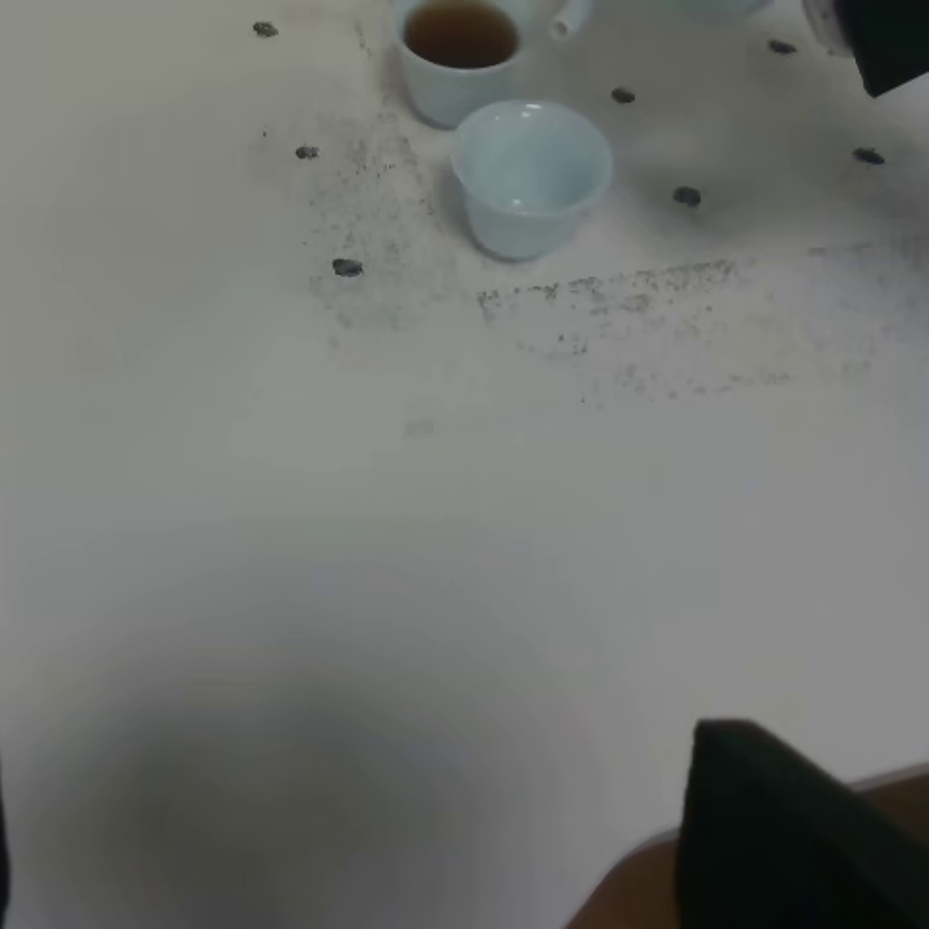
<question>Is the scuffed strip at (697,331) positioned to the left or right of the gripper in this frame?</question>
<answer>Right</answer>
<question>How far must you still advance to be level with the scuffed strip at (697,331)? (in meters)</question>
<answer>0.291 metres</answer>
